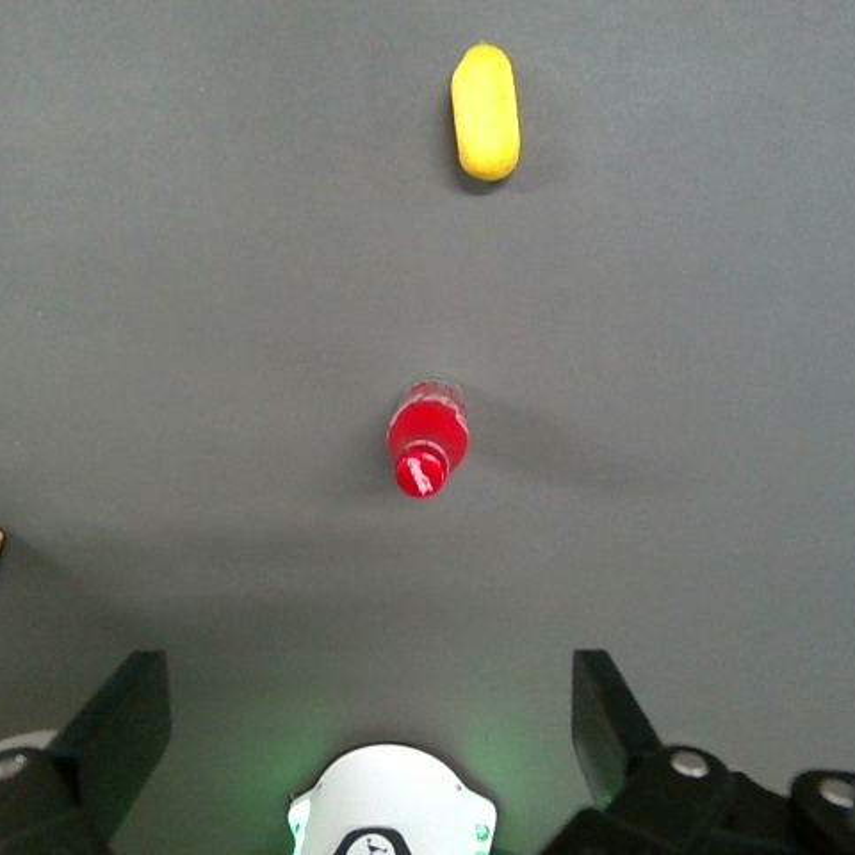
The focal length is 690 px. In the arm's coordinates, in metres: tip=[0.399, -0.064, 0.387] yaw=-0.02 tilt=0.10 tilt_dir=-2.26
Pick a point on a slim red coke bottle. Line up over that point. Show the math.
Slim red coke bottle: pixel (426, 435)
Going straight down, the gripper lands at: (418, 430)
Gap right in the image ≈ 0.004 m
Gap up in the image ≈ -0.004 m
Image right, in the arm's axes = (cos(yaw), sin(yaw)) = (cos(-0.02), sin(-0.02)) = (1.000, -0.020)
Image up, in the arm's axes = (-sin(yaw), cos(yaw)) = (0.020, 1.000)
Move = gap right × image right + gap up × image up = 0.004 × (1.000, -0.020) + (-0.004) × (0.020, 1.000) = (0.004, -0.004) m
Goal = tip + move = (0.399, -0.064) + (0.004, -0.004) = (0.403, -0.068) m
Length of the move = √(0.004² + (-0.004)²) = 0.006 m
Lined up to begin with (within 0.02 m)? 0.006 < 0.02, so yes
